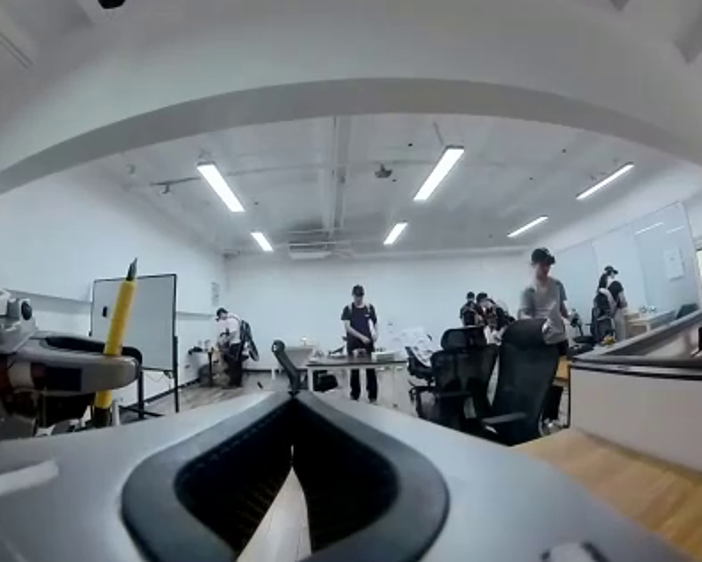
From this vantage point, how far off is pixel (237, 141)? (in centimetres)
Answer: 285.6 cm
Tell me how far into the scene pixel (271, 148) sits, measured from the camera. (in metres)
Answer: 3.129 m
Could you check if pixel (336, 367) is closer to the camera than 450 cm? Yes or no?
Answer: yes
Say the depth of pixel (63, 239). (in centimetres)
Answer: 180.3 cm
